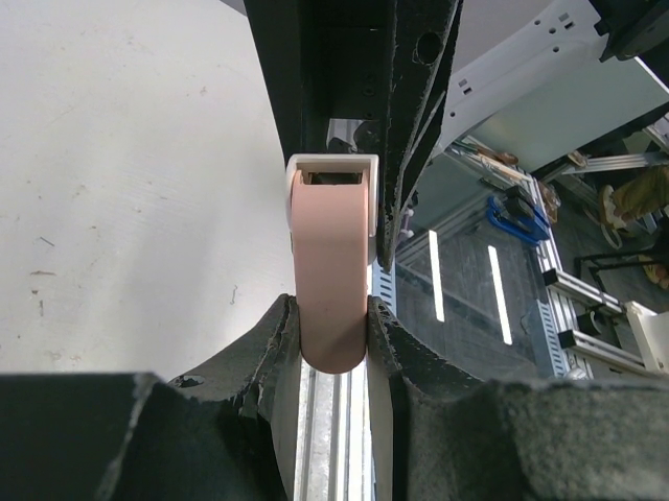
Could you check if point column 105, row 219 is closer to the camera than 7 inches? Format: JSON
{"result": false}
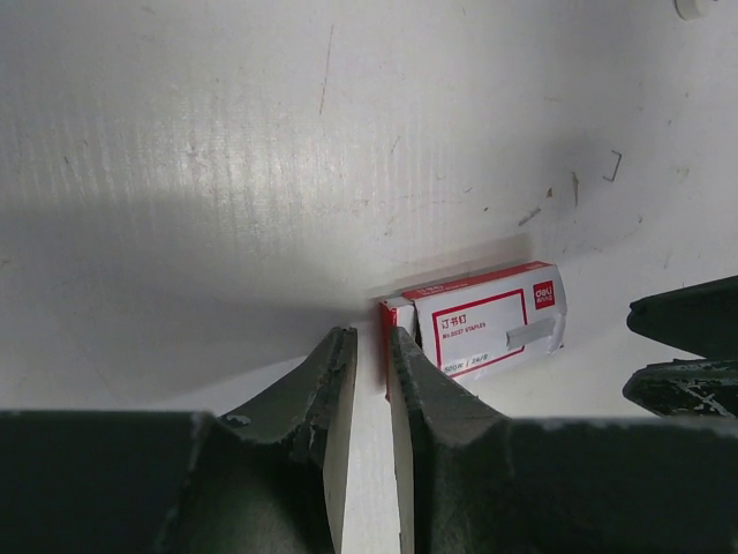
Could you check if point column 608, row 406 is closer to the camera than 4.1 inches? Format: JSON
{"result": false}
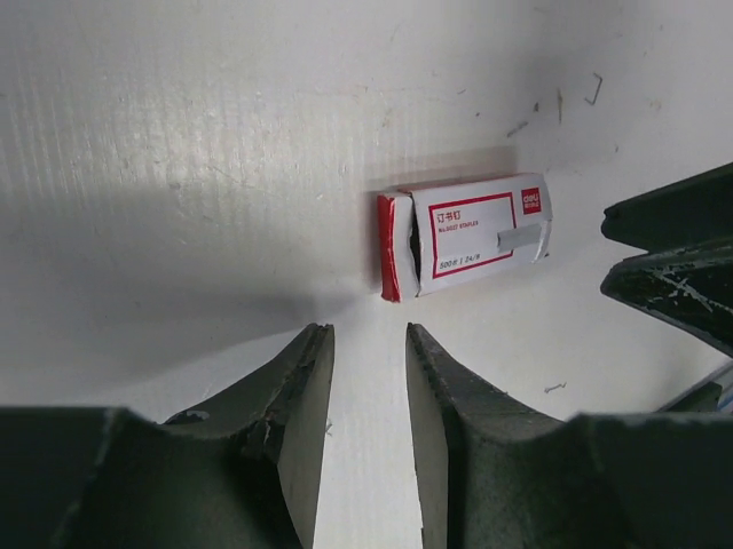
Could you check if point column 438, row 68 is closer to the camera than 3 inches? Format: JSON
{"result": false}
